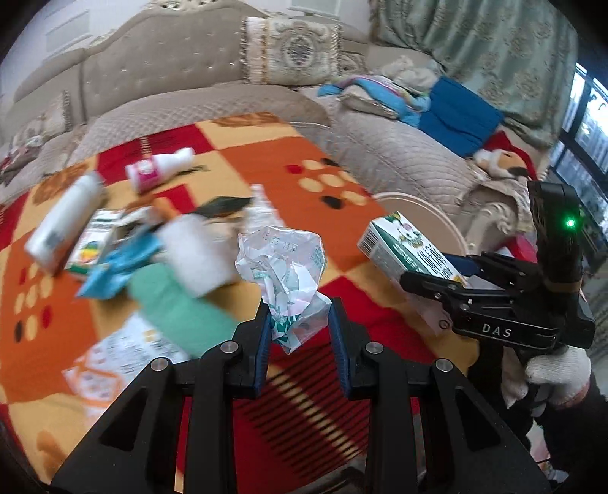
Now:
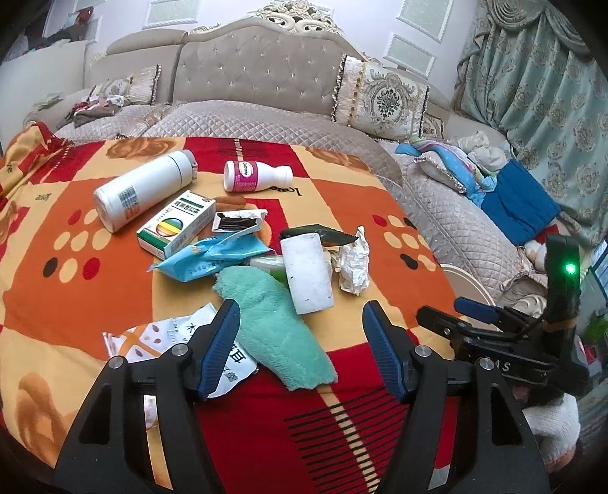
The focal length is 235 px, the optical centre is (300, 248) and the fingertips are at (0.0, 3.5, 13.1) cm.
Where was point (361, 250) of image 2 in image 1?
[264, 209]
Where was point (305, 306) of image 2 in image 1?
[197, 289]
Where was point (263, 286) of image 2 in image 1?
[165, 279]
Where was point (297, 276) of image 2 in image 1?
[183, 261]
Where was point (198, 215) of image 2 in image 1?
[109, 230]
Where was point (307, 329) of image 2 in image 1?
[216, 309]
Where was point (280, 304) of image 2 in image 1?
[184, 292]
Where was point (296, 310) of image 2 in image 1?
[192, 295]
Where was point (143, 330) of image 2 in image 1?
[87, 355]
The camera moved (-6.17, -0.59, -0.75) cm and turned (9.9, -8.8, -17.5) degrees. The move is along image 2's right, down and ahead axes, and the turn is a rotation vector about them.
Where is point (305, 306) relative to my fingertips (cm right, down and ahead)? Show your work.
In image 1: (197, 289)
Lens distortion: too large to triangulate
Depth ~ 16.7 cm
Right of the camera = (x - centre x) * depth / focal length = (305 - 300) * 16.7 / 235 = 0.4 cm
Down from the camera = (y - centre y) * depth / focal length = (306 - 248) * 16.7 / 235 = 4.1 cm
Offset = (right, down, depth) - fingertips = (0.4, 4.1, 16.7) - (0.0, 3.5, 13.1) = (0.4, 0.6, 3.6) cm
Between the fingers? no
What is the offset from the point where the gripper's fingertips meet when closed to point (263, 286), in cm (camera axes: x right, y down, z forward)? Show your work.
In image 1: (165, 279)
Lens distortion: too large to triangulate
Depth ~ 18.8 cm
Right of the camera = (x - centre x) * depth / focal length = (263 - 300) * 18.8 / 235 = -3.0 cm
Down from the camera = (y - centre y) * depth / focal length = (286 - 248) * 18.8 / 235 = 3.0 cm
Offset = (right, down, depth) - fingertips = (-3.0, 3.0, 18.8) - (0.0, 3.5, 13.1) = (-3.0, -0.5, 5.7) cm
Between the fingers? no
